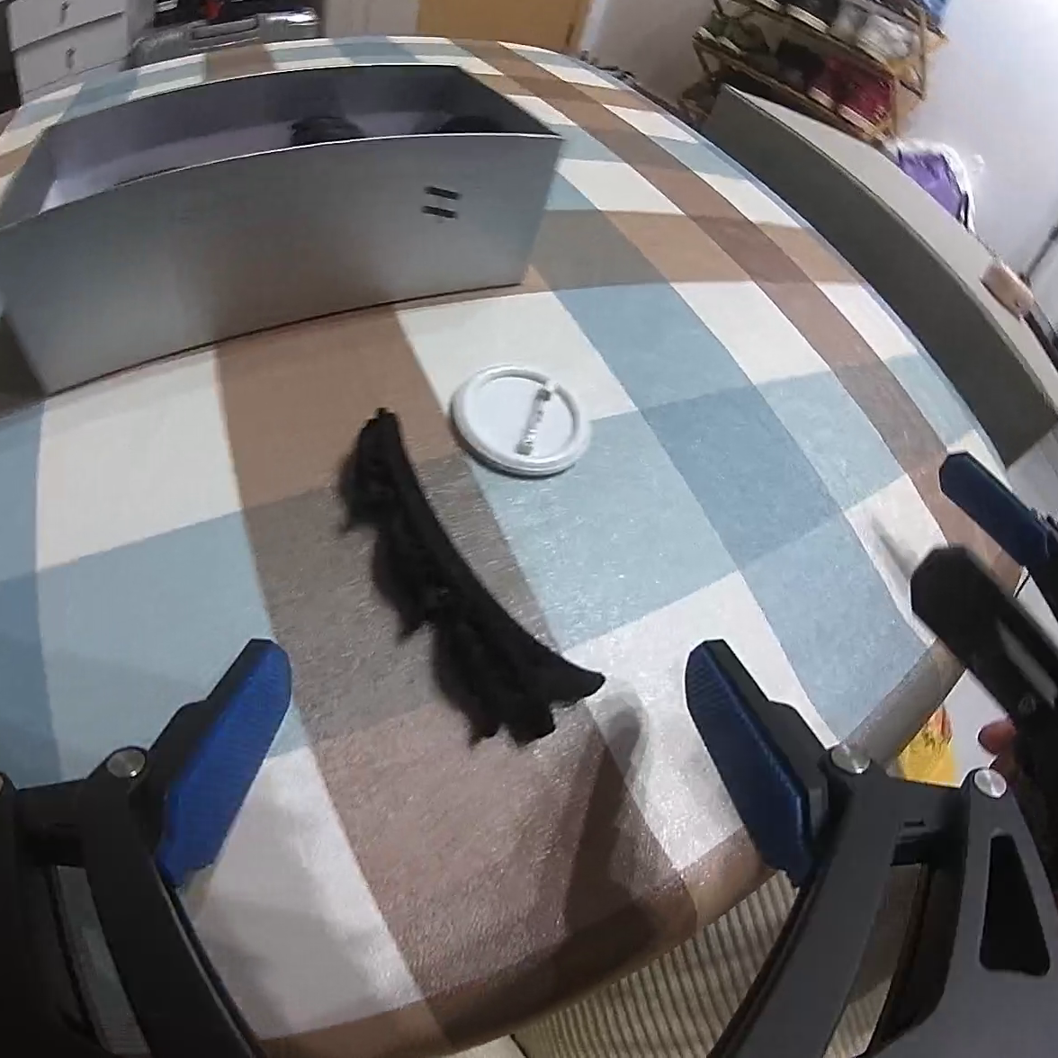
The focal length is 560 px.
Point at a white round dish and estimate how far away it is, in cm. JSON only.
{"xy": [521, 422], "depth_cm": 16.3}
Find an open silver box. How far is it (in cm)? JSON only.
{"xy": [272, 249], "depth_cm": 14.3}
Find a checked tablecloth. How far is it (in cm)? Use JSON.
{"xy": [712, 465], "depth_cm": 17.5}
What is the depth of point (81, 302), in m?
0.121
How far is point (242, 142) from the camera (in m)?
0.180
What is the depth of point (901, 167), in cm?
83.8
